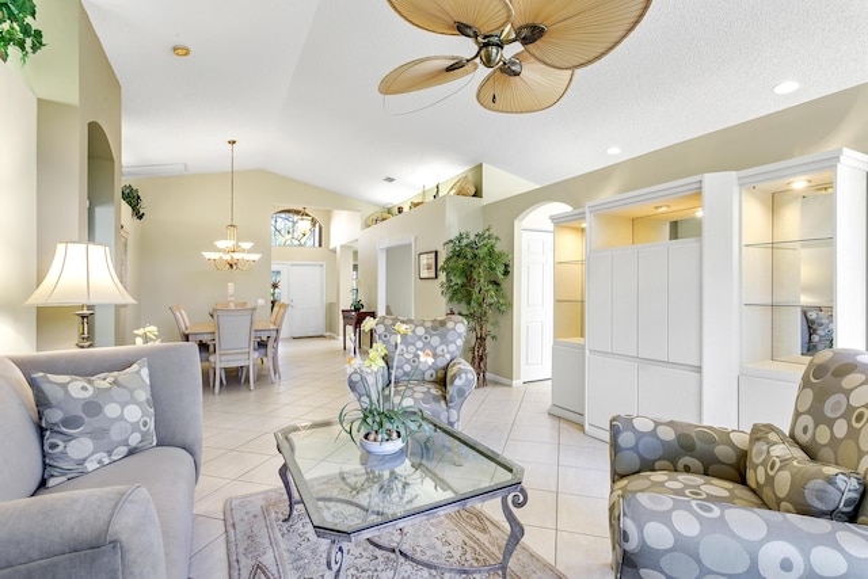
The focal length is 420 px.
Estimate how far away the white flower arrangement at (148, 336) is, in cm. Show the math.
Opposite edges: (133, 333), (159, 333)
Physical size ~ 16.6 cm
Size in pixels = 159 - 133 = 26 px
Distance = focal length * physical size / size in pixels = 420 * 16.6 / 26 = 268.2 cm
